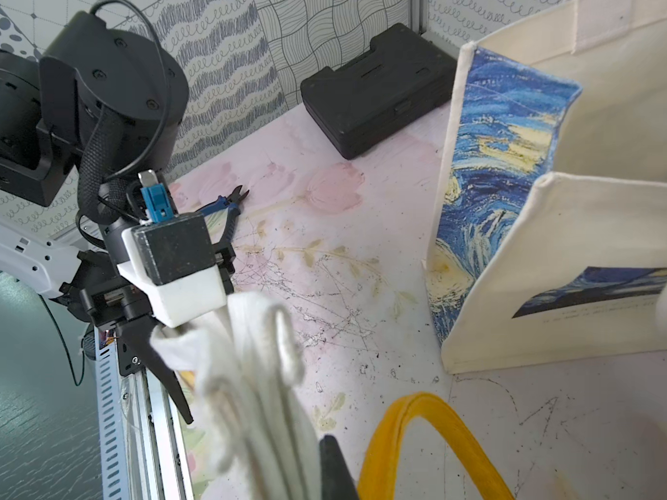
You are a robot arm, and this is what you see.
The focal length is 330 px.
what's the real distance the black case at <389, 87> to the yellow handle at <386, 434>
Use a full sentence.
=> The actual distance between the black case at <389, 87> and the yellow handle at <386, 434> is close to 58.0 cm.
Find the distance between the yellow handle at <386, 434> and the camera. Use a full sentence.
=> The depth at the yellow handle at <386, 434> is 11.0 cm.
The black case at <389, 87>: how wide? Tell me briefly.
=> In reality, the black case at <389, 87> is 16.0 cm wide.
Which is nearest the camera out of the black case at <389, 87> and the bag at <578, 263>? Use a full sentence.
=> Of the black case at <389, 87> and the bag at <578, 263>, nearest the camera position is the bag.
